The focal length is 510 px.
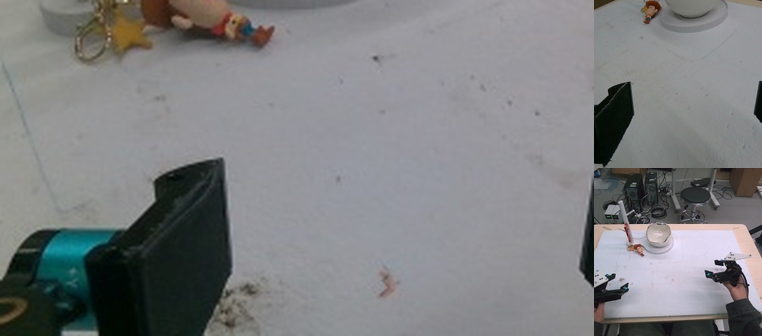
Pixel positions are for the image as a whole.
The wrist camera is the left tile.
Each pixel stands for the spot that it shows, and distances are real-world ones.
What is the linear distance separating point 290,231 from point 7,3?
0.278 metres

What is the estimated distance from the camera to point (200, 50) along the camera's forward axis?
0.303 metres

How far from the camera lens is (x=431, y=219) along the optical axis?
0.201 m

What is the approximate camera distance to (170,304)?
0.078 metres

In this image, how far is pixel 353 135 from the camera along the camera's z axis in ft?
0.789

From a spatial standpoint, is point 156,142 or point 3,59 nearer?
point 156,142

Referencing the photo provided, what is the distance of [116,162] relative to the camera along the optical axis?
0.241 meters

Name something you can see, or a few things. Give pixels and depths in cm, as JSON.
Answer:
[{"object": "gold star charm", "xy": [125, 33], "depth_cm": 30.1}]

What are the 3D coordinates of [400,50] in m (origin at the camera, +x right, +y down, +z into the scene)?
(0.060, -0.068, 0.289)

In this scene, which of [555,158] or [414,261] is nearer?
[414,261]

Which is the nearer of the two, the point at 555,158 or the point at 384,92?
the point at 555,158

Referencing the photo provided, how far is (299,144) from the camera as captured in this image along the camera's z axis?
0.785 ft

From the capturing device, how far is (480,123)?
239 mm

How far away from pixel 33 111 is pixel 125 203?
9.0 cm

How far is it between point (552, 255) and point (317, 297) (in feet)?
0.296

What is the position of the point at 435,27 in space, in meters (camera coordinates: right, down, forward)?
(0.085, -0.086, 0.304)

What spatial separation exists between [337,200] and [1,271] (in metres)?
0.130

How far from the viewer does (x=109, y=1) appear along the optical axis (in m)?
0.308
